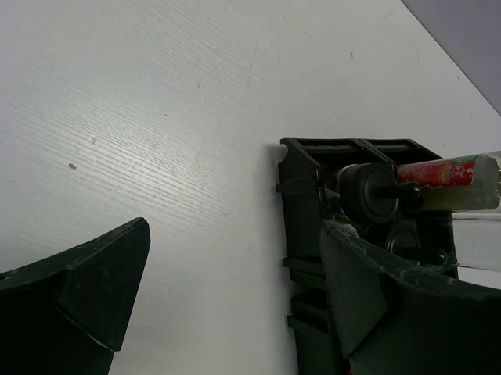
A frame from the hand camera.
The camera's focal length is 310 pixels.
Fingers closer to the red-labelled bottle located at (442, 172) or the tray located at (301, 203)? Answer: tray
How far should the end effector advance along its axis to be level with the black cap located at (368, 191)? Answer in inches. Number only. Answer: 4.0
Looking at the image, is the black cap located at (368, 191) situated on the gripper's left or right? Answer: right
